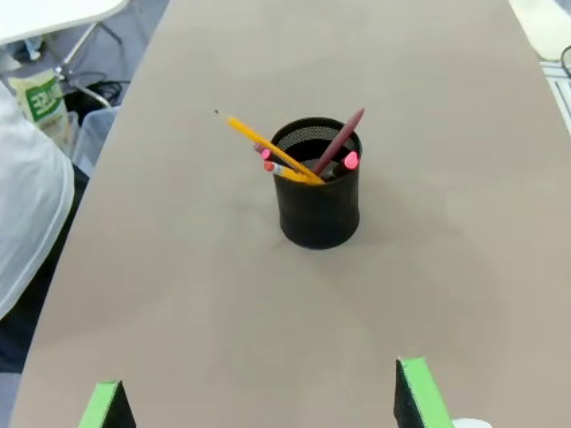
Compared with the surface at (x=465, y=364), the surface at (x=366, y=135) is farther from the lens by 6.8 inches.
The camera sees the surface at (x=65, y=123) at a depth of 75.1 inches.
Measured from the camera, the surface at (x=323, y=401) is 15.5 inches away.
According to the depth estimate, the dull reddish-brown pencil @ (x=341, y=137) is 16.3 inches from the camera.
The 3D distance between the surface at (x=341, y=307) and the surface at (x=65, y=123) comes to 71.8 inches.
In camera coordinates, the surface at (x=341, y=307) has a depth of 17.5 inches.
